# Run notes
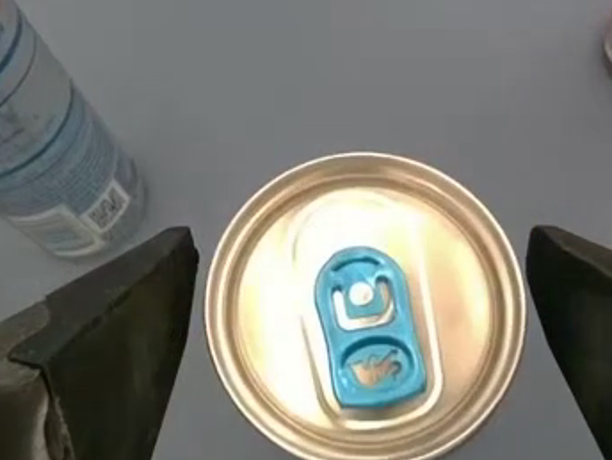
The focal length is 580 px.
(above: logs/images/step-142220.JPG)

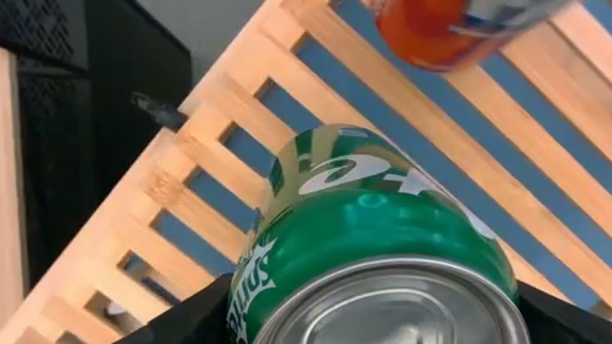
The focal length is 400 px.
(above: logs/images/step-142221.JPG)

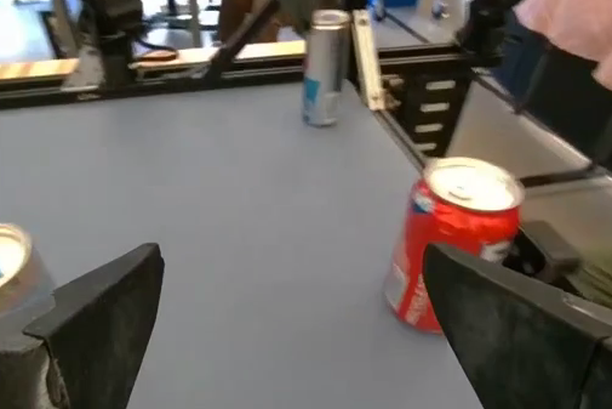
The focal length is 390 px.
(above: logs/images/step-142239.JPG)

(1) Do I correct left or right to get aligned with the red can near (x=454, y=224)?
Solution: Right
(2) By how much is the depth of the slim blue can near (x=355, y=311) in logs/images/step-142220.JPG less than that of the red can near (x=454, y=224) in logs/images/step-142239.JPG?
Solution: 14.1 cm
